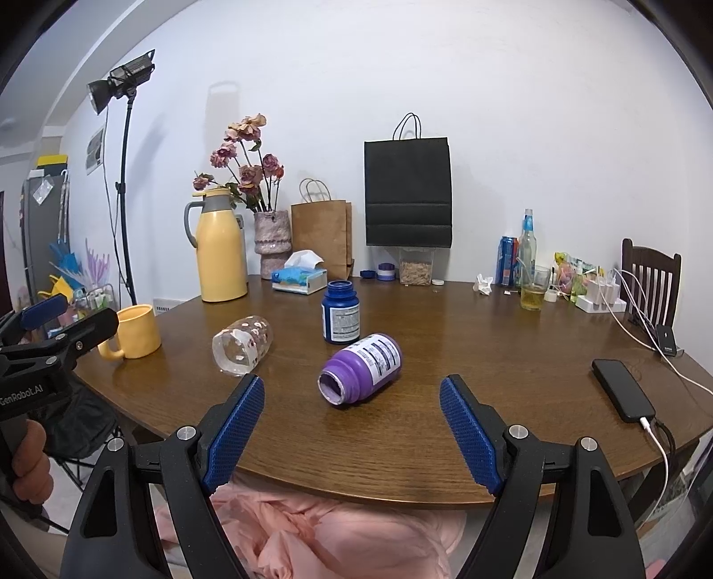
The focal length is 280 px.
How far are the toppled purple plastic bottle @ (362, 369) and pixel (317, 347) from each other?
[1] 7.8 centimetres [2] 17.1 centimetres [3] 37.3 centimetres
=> [2]
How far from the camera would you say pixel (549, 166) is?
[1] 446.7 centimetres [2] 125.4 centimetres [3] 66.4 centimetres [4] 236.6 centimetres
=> [3]
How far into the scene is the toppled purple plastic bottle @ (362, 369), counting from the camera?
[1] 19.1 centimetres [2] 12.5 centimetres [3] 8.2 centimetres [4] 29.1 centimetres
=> [4]
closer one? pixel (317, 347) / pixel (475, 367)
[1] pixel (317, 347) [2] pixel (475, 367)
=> [2]
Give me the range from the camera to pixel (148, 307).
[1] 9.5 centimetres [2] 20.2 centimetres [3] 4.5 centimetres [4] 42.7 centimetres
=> [4]
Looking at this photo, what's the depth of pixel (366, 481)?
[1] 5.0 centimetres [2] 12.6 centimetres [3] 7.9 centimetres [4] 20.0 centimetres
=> [4]
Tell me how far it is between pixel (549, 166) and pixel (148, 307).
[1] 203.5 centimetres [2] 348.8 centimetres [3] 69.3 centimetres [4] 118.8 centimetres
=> [4]
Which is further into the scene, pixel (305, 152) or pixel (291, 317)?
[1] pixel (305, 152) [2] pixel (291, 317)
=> [1]
